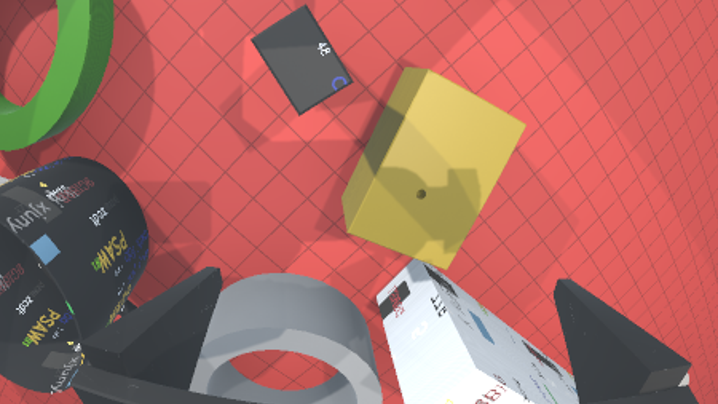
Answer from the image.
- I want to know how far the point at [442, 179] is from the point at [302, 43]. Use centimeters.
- 8 centimeters
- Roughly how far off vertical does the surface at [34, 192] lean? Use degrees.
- 1°
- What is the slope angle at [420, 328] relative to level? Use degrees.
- 90°
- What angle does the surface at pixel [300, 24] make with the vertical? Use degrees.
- 90°
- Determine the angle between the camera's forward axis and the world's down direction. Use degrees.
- 20°
